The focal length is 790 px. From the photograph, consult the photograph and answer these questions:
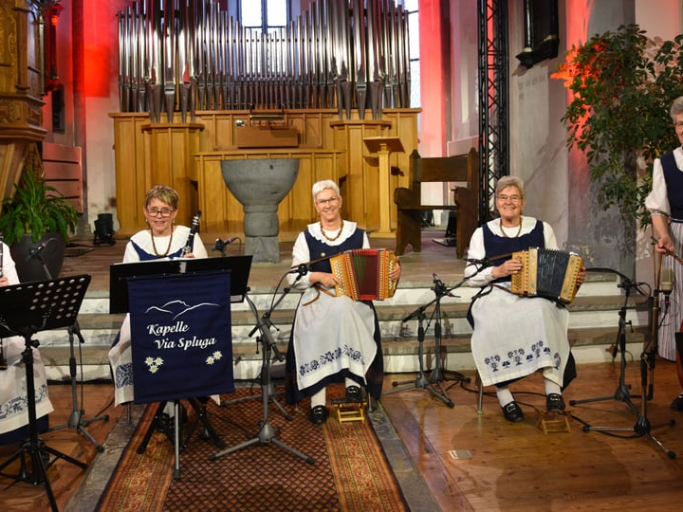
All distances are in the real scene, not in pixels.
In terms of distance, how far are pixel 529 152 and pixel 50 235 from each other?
5.09m

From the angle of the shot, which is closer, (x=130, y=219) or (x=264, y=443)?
(x=264, y=443)

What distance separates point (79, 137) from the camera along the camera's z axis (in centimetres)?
1311

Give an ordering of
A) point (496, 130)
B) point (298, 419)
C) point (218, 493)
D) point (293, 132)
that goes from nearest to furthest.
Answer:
point (218, 493) → point (298, 419) → point (496, 130) → point (293, 132)

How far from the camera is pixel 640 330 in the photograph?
637 cm

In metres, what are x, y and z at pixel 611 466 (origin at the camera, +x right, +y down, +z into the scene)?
(1.34, 1.05, 3.90)

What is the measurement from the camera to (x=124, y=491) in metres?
3.70

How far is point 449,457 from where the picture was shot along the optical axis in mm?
4076

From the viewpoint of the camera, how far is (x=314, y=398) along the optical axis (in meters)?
4.74

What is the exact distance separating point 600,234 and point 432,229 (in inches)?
249

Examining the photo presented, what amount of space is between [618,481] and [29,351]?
2.78m

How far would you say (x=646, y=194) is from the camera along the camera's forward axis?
20.4ft

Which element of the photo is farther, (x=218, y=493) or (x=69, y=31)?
(x=69, y=31)

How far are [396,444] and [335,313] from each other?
0.88 meters

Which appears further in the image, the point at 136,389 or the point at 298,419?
the point at 298,419

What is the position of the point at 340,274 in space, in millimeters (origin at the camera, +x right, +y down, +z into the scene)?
(-8, 109, 4625)

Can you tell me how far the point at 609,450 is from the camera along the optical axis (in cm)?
414

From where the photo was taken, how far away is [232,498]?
142 inches

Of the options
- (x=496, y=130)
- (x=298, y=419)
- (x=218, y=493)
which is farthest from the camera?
(x=496, y=130)

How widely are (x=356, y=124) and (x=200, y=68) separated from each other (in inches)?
105

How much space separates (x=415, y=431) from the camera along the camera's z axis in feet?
14.8

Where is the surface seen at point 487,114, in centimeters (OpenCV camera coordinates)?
(155, -151, 835)

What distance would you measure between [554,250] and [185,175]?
818cm
